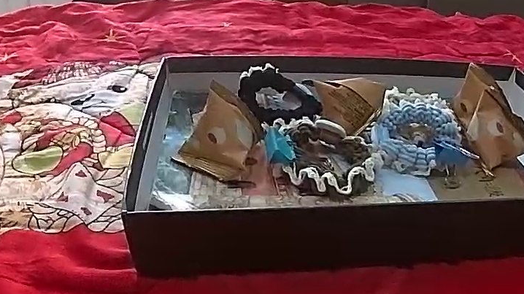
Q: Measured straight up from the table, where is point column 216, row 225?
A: 3.2 cm
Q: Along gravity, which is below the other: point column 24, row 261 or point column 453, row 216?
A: point column 24, row 261
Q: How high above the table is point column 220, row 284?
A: 0.0 cm
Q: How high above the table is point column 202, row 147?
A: 2.0 cm
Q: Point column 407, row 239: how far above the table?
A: 1.8 cm
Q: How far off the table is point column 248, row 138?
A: 2.8 cm
